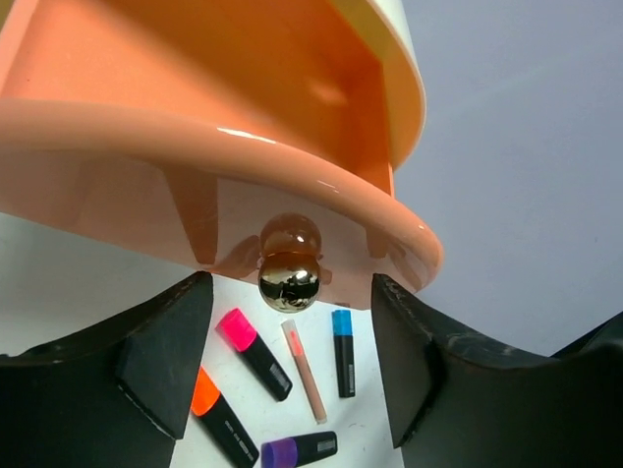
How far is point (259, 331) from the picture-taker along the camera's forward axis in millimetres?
392

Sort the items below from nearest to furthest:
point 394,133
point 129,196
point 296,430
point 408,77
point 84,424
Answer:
1. point 84,424
2. point 129,196
3. point 408,77
4. point 394,133
5. point 296,430

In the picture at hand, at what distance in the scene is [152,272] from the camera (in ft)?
1.043

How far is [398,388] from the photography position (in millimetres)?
104

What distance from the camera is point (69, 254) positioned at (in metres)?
0.270

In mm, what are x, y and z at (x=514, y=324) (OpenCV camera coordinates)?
(322, 144, 612)

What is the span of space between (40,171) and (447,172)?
0.596 m

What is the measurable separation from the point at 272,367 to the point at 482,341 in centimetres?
32.0

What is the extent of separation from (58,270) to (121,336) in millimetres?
225

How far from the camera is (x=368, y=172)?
22.6 centimetres

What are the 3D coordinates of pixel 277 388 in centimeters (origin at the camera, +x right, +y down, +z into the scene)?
(-3.3, 15.2, 37.7)

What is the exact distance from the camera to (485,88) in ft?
1.809

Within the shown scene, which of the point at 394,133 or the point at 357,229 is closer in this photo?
the point at 357,229

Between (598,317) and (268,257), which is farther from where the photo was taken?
(598,317)

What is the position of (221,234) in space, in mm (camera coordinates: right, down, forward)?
(-27, 0, 117)

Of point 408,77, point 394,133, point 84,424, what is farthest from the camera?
point 394,133

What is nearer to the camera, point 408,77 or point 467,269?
point 408,77

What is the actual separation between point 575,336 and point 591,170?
0.244 m

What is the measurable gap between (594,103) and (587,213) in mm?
143

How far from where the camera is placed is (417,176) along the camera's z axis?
2.077 ft

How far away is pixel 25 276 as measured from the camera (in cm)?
24.6

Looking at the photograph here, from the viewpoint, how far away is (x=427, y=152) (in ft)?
2.018

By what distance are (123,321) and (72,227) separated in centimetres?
3.8
